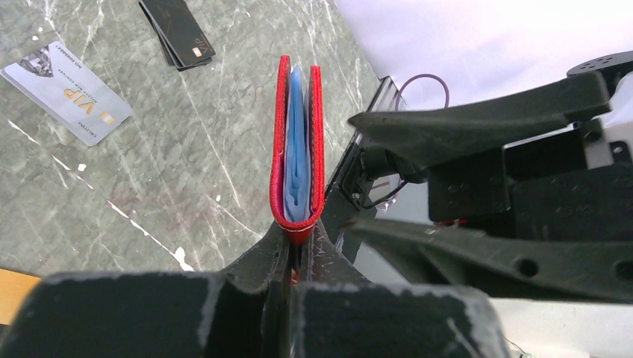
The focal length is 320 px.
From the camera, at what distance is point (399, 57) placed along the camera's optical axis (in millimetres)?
761

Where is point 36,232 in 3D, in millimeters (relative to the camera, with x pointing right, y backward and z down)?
(-231, -264, 43)

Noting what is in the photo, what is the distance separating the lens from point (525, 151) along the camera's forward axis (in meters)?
0.183

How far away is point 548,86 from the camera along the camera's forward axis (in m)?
0.163

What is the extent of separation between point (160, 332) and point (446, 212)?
19.3 centimetres

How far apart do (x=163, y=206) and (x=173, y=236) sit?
1.33 inches

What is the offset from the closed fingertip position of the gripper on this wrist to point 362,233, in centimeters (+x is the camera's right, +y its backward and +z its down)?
(2.8, -0.1, 0.7)

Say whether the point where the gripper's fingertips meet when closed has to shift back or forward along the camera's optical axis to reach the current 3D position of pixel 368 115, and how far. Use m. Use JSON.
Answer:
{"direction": "forward", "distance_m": 0.022}

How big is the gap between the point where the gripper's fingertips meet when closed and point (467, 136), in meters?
0.100

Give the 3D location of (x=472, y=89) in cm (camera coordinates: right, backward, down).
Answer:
(36.5, -74.7, -21.3)

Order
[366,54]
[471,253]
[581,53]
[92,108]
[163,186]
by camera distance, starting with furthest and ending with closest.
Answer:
[366,54]
[581,53]
[163,186]
[92,108]
[471,253]

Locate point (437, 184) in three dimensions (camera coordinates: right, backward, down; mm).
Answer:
(78, -206, 2)

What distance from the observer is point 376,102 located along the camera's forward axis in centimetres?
73.0

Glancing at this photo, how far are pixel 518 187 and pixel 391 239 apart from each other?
3.22 inches

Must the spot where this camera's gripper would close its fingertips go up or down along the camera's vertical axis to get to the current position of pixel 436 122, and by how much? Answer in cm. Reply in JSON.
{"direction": "up", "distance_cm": 4.8}

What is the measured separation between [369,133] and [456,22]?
0.627 metres

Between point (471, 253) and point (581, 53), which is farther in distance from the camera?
point (581, 53)

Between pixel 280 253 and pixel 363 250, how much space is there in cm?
51.5

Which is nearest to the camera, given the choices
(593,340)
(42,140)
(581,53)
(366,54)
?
(42,140)

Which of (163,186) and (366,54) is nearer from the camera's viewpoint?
(163,186)

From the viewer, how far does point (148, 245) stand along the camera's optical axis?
32.6cm

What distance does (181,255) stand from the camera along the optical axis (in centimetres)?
34.8

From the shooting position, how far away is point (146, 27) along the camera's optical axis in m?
0.366

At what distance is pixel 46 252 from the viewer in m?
0.266

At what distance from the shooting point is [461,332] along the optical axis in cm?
3.0

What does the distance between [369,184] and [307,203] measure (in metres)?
0.543

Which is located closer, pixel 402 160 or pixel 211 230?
pixel 211 230
